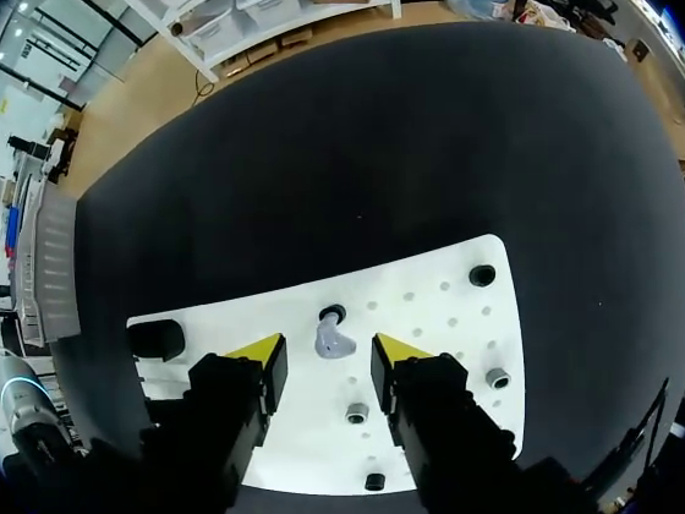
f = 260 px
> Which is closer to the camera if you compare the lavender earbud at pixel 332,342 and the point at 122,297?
the lavender earbud at pixel 332,342
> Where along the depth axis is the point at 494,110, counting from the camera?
around 13.1 centimetres
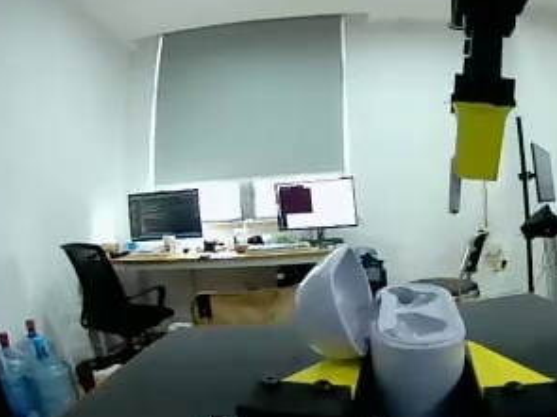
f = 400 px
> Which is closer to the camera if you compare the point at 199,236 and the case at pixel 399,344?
the case at pixel 399,344
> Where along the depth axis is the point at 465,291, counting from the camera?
around 156.0 centimetres
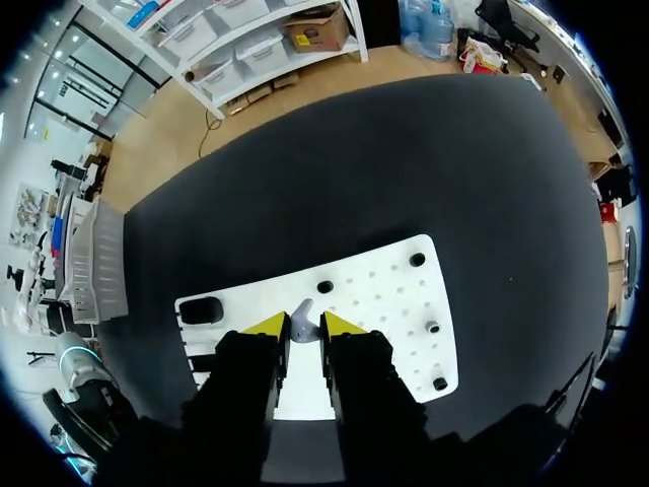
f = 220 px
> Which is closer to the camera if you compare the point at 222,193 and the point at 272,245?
the point at 272,245
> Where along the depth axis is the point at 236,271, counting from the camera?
around 21.6 centimetres
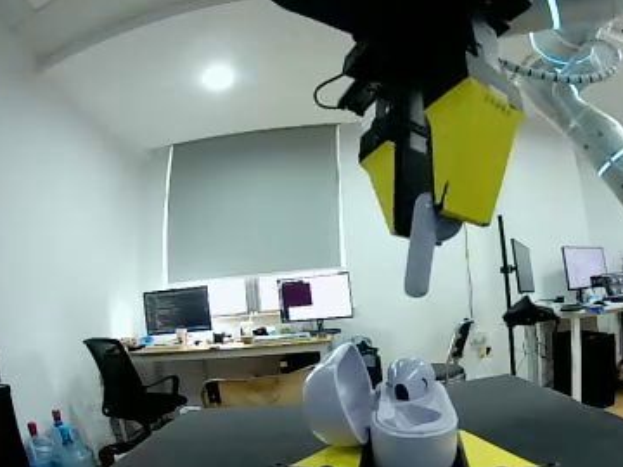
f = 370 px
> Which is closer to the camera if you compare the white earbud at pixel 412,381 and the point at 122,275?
the white earbud at pixel 412,381
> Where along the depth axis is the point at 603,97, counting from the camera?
around 210.1 centimetres
